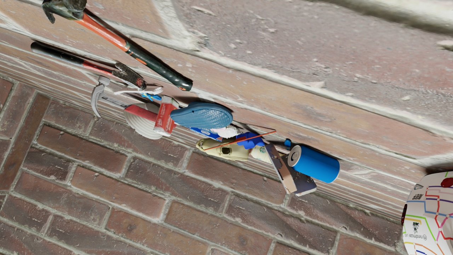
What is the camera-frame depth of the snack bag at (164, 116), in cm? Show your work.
Edge pixels: (172, 97), (162, 135)
True size across the line of sight ≈ 12.1 cm
Size in pixels = sqrt((172 - 162)^2 + (135 - 97)^2) = 39 px
Focal length ≈ 320 px
Distance = focal length * true size / size in pixels = 320 * 12.1 / 39 = 99.3 cm
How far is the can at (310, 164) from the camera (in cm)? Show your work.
Edge pixels: (288, 153), (338, 174)
True size across the line of sight ≈ 16.5 cm
Size in pixels = sqrt((338 - 288)^2 + (174 - 153)^2) = 54 px
Distance = focal length * true size / size in pixels = 320 * 16.5 / 54 = 97.8 cm
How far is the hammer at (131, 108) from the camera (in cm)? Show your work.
Edge pixels: (99, 76), (174, 127)
True size across the line of sight ≈ 31.8 cm
Size in pixels = sqrt((174 - 99)^2 + (127 - 76)^2) = 91 px
Distance = focal length * true size / size in pixels = 320 * 31.8 / 91 = 111.8 cm
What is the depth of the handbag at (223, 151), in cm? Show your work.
Edge pixels: (195, 144), (249, 151)
True size across the line of sight ≈ 20.7 cm
Size in pixels = sqrt((249 - 195)^2 + (151 - 144)^2) = 54 px
Distance = focal length * true size / size in pixels = 320 * 20.7 / 54 = 122.7 cm
